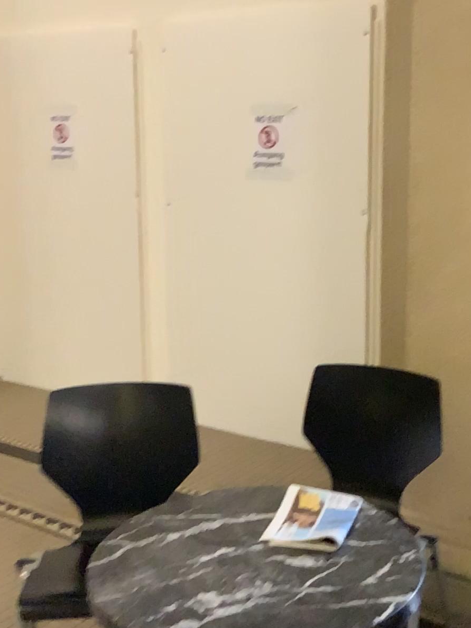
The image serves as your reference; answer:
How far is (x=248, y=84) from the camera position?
4.03 m

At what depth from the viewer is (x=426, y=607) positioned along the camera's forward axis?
2.73 m

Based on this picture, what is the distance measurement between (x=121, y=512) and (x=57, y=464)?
8.8 inches

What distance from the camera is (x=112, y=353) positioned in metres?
4.89

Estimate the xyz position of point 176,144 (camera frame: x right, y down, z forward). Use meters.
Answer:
(-0.30, -0.87, 4.34)

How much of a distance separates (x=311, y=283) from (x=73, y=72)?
187 centimetres

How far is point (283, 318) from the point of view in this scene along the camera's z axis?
13.6ft

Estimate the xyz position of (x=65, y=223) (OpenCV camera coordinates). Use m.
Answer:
(-0.98, -0.53, 4.96)

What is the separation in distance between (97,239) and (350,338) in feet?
5.49

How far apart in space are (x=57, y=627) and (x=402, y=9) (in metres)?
2.14

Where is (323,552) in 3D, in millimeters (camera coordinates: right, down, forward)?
(173, 467, 1678)

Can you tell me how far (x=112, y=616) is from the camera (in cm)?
151

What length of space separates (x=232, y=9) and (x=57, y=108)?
51.8 inches

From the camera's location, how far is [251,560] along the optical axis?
1.65 metres

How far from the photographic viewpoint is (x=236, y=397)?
4.39 m

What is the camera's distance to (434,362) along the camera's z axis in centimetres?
268

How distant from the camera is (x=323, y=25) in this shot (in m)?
3.76

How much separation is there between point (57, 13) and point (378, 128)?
230 centimetres
